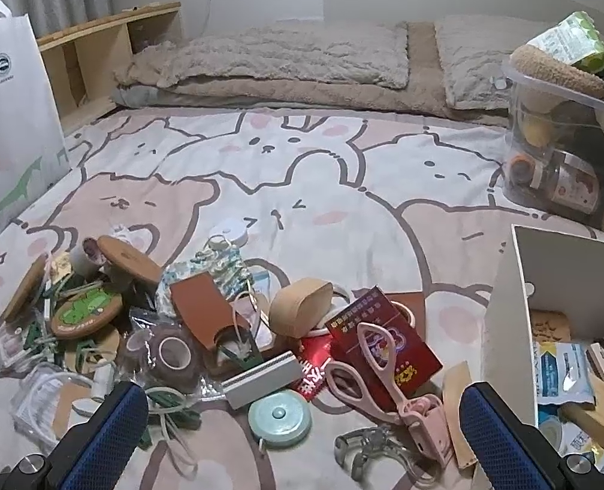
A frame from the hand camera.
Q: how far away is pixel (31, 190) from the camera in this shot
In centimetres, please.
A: That's 56.0 centimetres.
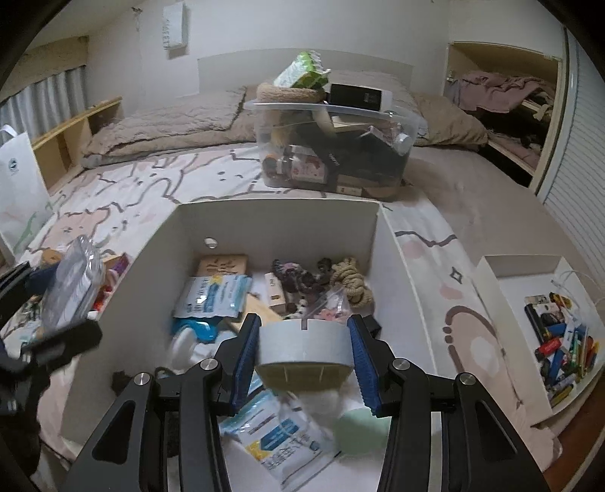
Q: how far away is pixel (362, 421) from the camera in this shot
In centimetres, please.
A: That's 17.7 centimetres.
